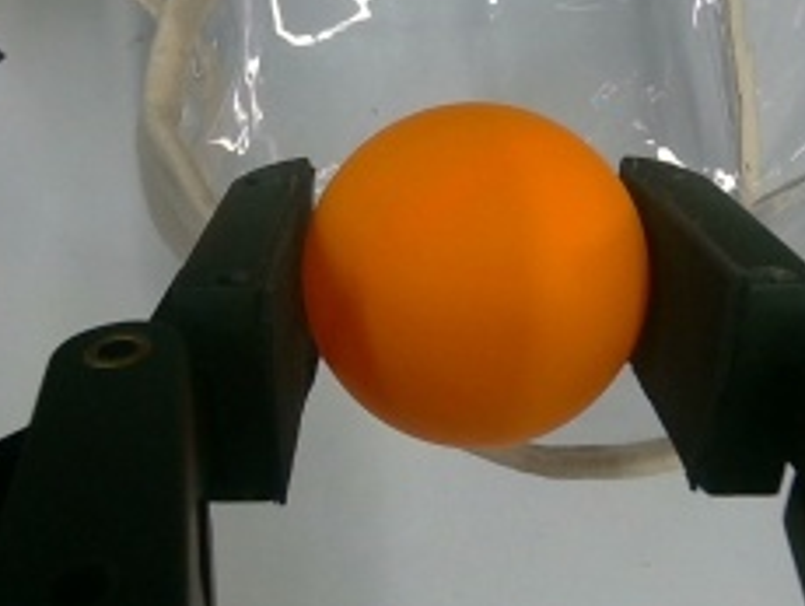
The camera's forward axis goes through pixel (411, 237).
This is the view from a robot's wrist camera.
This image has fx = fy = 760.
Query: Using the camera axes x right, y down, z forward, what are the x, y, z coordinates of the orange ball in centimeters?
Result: (0.7, 0.3, 8.7)
